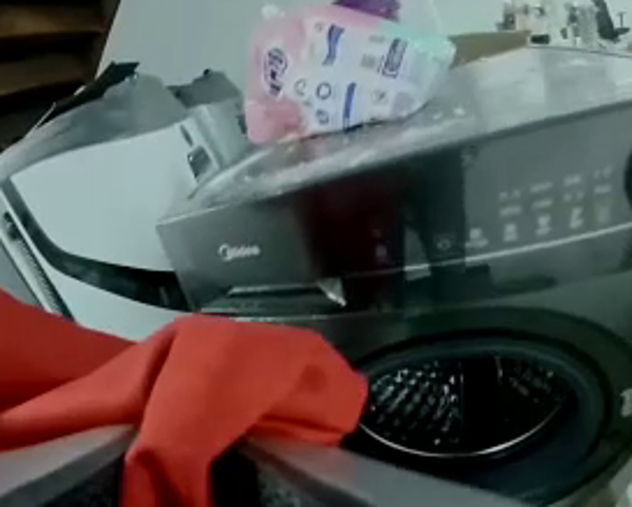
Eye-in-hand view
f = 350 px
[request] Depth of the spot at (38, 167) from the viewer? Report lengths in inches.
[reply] About 18.6 inches
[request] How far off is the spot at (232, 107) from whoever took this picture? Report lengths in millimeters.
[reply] About 1290 millimeters
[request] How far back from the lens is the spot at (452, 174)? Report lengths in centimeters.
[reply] About 27.7 centimeters
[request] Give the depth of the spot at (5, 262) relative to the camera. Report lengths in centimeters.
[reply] About 53.1 centimeters
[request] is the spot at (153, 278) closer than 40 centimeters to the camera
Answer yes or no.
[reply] No
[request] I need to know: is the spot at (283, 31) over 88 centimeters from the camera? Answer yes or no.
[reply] No
